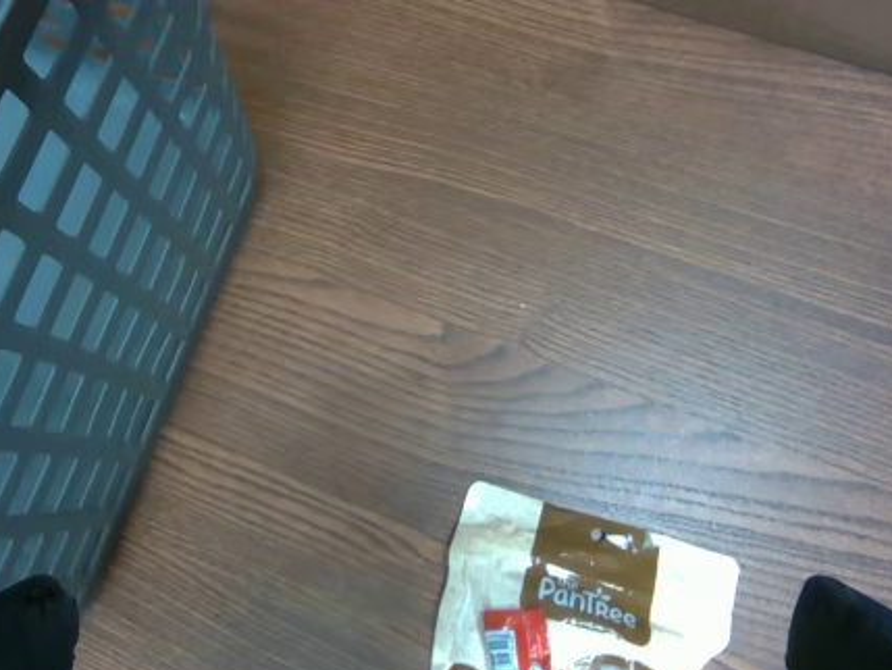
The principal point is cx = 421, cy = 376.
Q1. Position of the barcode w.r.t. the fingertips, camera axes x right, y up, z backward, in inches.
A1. (1.8, -4.4, -10.3)

